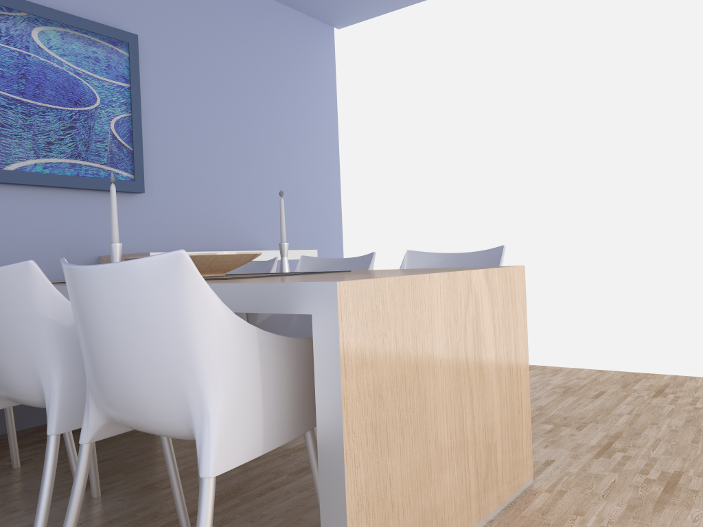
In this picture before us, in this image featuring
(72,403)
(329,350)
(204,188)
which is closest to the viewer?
(329,350)

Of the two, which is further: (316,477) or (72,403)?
(72,403)

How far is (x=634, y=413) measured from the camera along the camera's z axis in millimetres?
2805

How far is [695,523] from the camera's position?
1667 millimetres

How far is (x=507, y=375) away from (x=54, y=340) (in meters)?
1.27

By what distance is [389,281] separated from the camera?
1357 mm

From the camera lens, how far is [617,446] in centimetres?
234

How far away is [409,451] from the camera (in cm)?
140

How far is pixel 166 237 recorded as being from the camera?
367 centimetres

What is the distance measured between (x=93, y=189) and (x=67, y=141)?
268 mm

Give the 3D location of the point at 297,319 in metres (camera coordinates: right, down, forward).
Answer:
(-0.25, 0.26, 2.85)

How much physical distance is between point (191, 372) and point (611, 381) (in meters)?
2.99

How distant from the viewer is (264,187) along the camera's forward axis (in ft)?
14.3

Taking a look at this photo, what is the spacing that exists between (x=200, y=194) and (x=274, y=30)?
1.46m

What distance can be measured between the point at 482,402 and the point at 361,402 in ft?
1.92

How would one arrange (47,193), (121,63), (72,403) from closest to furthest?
(72,403)
(47,193)
(121,63)

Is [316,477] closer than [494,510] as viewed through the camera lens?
Yes

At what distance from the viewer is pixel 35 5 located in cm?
301

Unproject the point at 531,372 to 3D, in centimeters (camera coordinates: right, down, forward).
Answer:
(114, 69, 385)

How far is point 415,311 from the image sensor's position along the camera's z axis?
144 cm

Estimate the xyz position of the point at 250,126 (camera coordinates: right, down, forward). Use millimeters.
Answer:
(-703, -957, 4255)

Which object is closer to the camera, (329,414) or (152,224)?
(329,414)

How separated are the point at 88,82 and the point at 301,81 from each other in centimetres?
184
